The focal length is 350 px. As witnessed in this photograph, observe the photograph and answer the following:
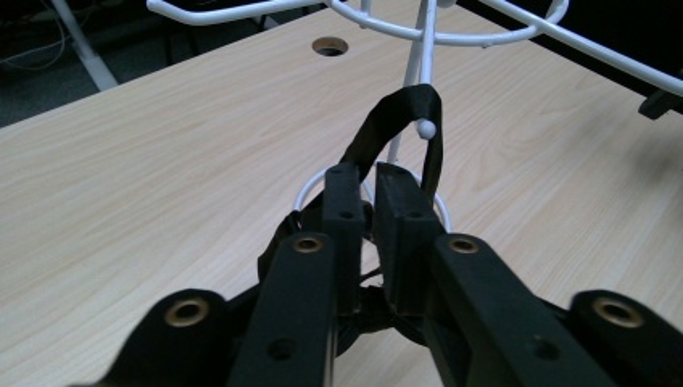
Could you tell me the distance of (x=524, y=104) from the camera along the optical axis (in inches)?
16.66

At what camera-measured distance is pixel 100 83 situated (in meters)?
1.332

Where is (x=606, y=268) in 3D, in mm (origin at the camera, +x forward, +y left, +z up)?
(295, -225, -63)

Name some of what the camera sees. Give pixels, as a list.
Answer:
- ball-tipped hook [427,129]

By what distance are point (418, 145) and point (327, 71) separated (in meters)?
0.159

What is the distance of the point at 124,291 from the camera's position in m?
0.261

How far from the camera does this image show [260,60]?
44.9 centimetres

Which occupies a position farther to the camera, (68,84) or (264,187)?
(68,84)

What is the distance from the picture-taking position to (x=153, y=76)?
0.419m

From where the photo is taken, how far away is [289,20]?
5.602 feet

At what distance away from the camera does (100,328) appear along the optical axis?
24.5cm

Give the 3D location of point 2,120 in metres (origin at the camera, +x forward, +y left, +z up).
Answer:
(1.248, 1.217, 0.264)

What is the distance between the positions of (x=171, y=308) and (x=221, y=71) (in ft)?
1.387

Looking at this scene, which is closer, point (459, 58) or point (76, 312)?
point (76, 312)

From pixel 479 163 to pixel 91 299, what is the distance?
0.359 m

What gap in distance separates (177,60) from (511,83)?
1.411m

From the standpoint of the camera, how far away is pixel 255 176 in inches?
13.14

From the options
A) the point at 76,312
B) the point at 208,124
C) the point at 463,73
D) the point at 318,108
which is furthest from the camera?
the point at 463,73
